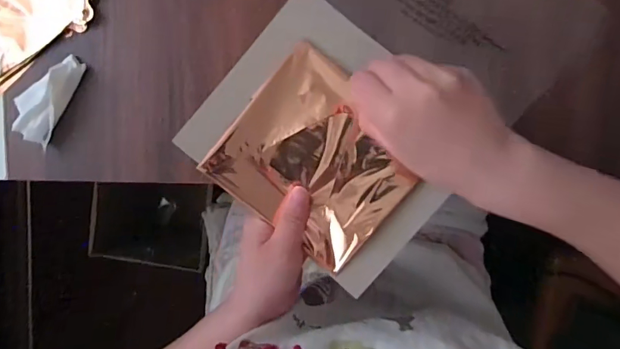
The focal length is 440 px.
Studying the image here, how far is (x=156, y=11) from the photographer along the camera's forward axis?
34.9cm

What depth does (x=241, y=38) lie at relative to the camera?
355mm

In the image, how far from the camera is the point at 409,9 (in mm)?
349

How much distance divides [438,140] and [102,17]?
0.934 feet

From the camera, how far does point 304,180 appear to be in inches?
13.80

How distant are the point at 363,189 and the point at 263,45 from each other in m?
0.14

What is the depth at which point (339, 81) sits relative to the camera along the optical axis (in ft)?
1.12

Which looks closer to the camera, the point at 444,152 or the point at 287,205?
the point at 444,152

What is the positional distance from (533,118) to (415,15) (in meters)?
0.12

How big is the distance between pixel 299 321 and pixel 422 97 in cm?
22.4

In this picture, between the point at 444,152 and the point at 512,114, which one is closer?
the point at 444,152

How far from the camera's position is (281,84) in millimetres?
345

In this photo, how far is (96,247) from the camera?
87.1 cm

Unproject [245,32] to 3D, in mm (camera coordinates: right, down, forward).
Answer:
(-54, -117, 355)

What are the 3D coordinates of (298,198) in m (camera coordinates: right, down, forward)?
(-0.010, 0.018, 0.343)

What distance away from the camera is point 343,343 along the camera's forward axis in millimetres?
329

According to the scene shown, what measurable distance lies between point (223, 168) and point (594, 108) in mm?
284

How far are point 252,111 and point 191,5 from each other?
0.341 ft

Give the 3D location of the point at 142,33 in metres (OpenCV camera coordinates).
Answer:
(-0.140, -0.118, 0.350)

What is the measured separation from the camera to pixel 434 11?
348 mm
